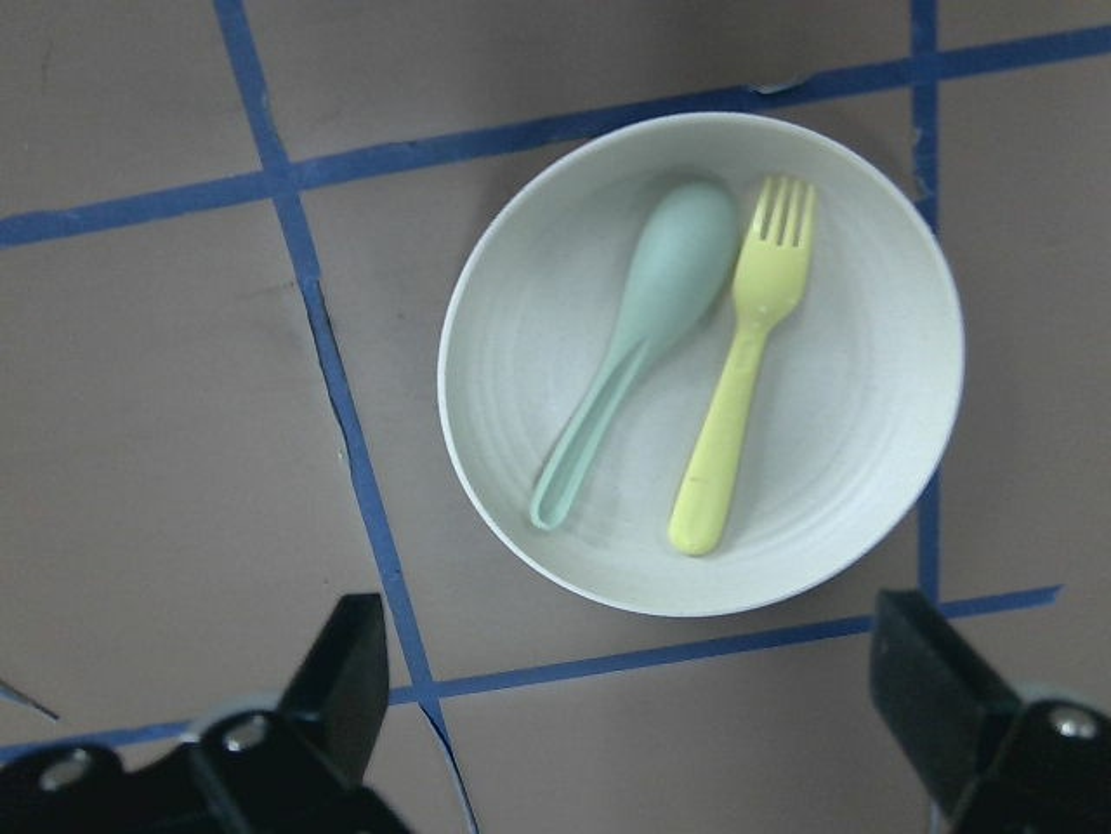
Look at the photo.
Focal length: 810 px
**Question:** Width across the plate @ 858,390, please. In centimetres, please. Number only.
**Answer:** 19.6

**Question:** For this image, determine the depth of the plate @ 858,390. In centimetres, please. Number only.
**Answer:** 33.9

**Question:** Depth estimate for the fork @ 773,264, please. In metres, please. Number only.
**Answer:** 0.300

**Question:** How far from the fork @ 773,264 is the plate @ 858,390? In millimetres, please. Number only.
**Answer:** 75

